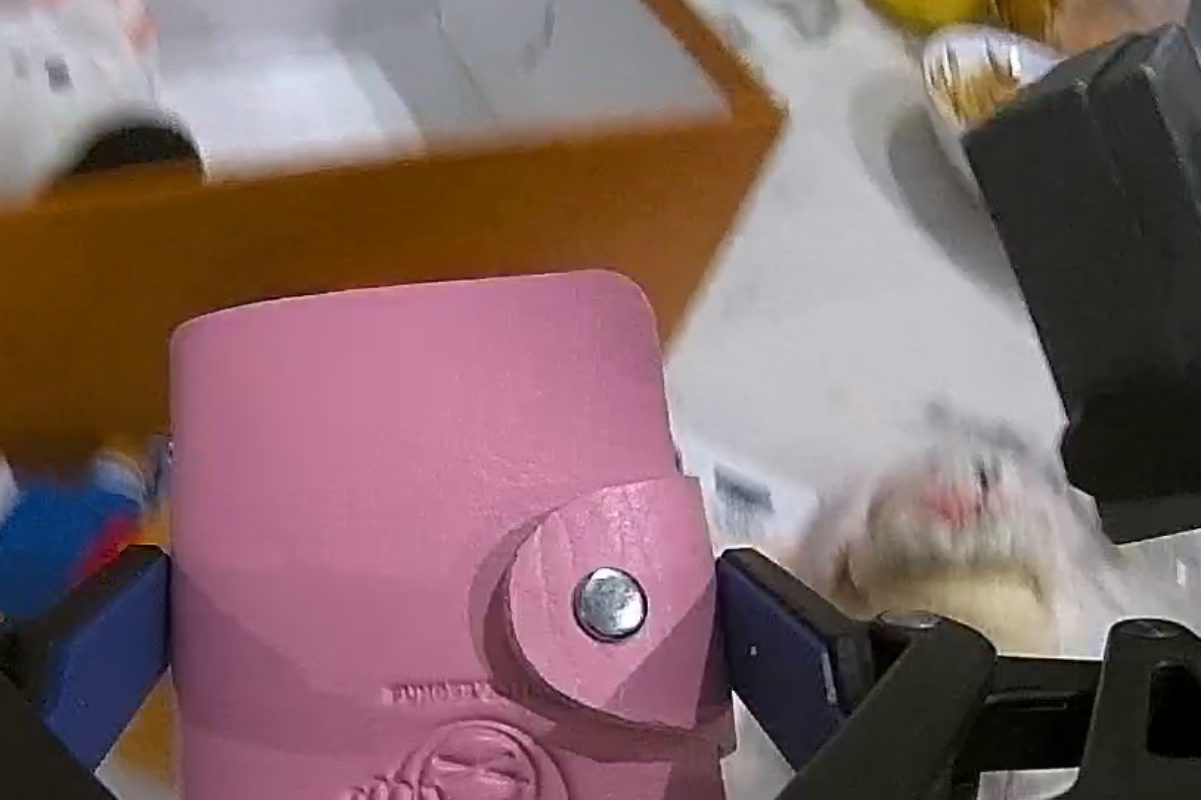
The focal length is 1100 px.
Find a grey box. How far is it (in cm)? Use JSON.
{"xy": [1130, 230], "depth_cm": 15.5}
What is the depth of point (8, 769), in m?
0.07
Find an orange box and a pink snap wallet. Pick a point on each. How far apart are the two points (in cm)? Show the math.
Orange box: at (214, 261), depth ≈ 24.3 cm
Pink snap wallet: at (434, 496), depth ≈ 12.7 cm
Gap in the image plane ≈ 6.0 cm
Depth gap = 24.3 - 12.7 = 11.6 cm
Straight-line distance = √(gap in the image plane² + depth gap²) = √(6.0² + 11.6²) = 13.1 cm
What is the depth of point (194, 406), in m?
0.14
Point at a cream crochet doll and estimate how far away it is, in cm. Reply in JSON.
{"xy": [936, 526], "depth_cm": 26.7}
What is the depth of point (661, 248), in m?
0.32
